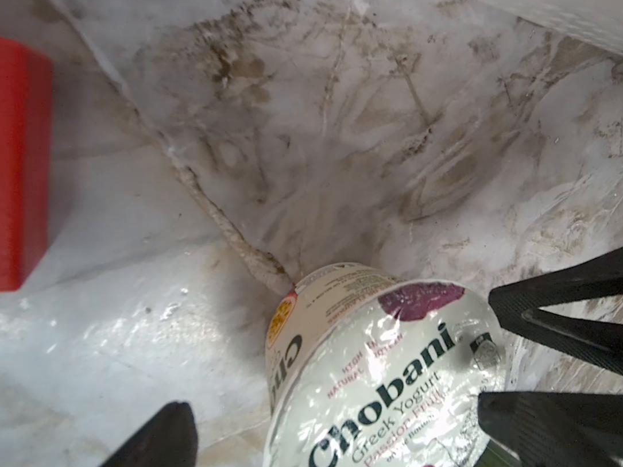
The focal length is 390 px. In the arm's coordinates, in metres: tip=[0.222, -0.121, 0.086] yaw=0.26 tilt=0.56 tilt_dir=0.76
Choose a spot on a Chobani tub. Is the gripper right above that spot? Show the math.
Chobani tub: at (383, 352)
Where the gripper would land: (326, 375)
Error right in the image ≈ 0.019 m
Error up in the image ≈ 0.000 m
Image right, in the arm's axes = (cos(yaw), sin(yaw)) = (cos(0.26), sin(0.26)) = (0.966, 0.257)
Image up, in the arm's axes = (-sin(yaw), cos(yaw)) = (-0.257, 0.966)
Move = error right × image right + error up × image up = 0.019 × (0.966, 0.257) + 0.000 × (-0.257, 0.966) = (0.018, 0.005) m
Goal = tip + move = (0.222, -0.121) + (0.018, 0.005) = (0.240, -0.116) m
Length of the move = √(0.018² + 0.005²) = 0.019 m
Lined up (within 0.02 m)? 0.019 < 0.02, so yes
